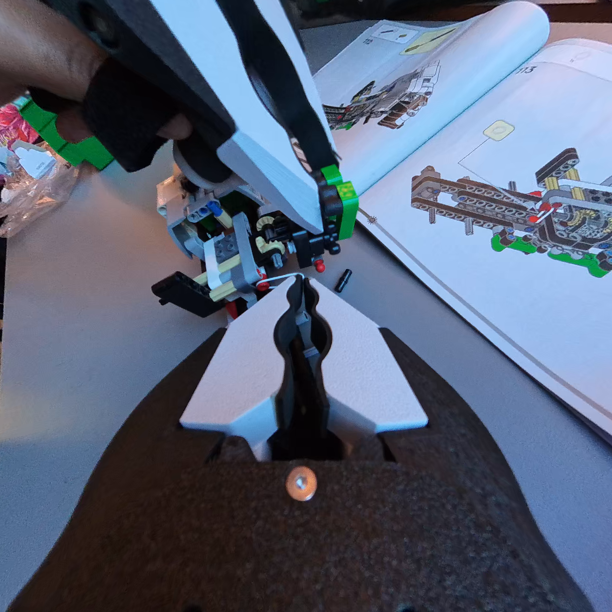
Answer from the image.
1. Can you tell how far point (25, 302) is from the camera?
The distance between the camera and point (25, 302) comes out to 13.4 inches.
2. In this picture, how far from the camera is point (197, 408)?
The camera is separated from point (197, 408) by 2.7 inches.
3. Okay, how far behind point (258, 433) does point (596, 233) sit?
The depth of point (596, 233) minus the depth of point (258, 433) comes out to 2.2 inches.
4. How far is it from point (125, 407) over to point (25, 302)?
A string stretched from point (125, 407) to point (25, 302) would measure 11.1 inches.
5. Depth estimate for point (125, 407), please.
Relative to the camera, point (125, 407) sits at a depth of 7.9 inches.
